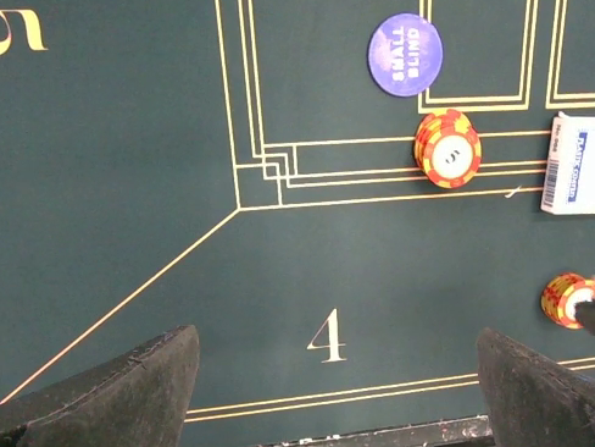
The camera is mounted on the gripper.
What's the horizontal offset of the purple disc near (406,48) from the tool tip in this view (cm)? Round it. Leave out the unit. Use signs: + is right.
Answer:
+4
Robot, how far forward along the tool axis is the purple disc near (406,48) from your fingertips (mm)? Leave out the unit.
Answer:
219
